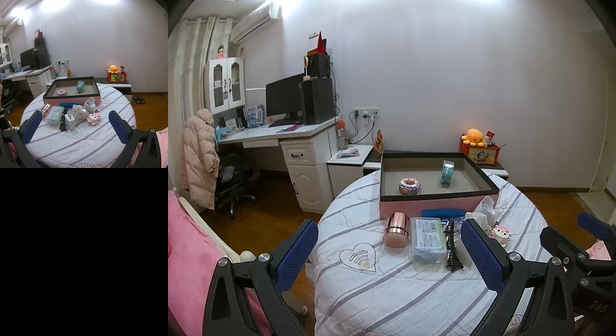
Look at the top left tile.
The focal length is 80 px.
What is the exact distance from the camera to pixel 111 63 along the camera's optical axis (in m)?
1.406

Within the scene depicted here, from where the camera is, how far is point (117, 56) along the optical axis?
4.392 ft

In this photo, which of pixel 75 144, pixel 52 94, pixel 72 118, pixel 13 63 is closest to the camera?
pixel 75 144

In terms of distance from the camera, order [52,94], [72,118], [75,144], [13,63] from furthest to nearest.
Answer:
[13,63]
[52,94]
[72,118]
[75,144]

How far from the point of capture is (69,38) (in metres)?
1.311

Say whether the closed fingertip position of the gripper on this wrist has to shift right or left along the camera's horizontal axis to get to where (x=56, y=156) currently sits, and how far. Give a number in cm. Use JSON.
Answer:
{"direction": "left", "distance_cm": 5.7}

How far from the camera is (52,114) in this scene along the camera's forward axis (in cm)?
27.5

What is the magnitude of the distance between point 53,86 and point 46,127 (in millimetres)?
301

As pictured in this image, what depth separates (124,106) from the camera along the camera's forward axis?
33.2cm

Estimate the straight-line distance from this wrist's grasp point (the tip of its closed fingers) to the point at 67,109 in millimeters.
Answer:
190

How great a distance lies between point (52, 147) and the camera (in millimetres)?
176

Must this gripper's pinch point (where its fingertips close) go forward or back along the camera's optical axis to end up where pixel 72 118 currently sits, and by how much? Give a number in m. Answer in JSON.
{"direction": "forward", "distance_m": 0.120}

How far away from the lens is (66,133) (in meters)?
0.229

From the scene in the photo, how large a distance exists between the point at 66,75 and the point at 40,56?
646 mm

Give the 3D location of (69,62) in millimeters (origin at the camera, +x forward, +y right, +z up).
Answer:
(1501, -282, 433)

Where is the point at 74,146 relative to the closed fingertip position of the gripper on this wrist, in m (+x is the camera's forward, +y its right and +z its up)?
(0.060, -0.009, -0.142)

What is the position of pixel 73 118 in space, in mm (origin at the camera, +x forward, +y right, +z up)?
(245, -34, -115)

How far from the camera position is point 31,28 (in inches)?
48.37

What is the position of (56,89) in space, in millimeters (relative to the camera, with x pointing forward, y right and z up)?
(534, -195, -39)

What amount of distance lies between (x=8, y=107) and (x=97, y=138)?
0.826 feet

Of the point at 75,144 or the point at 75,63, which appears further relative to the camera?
the point at 75,63

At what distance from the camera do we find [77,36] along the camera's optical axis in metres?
1.275

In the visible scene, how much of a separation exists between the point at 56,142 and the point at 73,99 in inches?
7.97

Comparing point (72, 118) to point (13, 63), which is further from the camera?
point (13, 63)

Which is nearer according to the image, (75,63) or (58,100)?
(58,100)

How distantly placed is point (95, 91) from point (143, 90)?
1.704m

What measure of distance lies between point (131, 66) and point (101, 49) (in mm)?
693
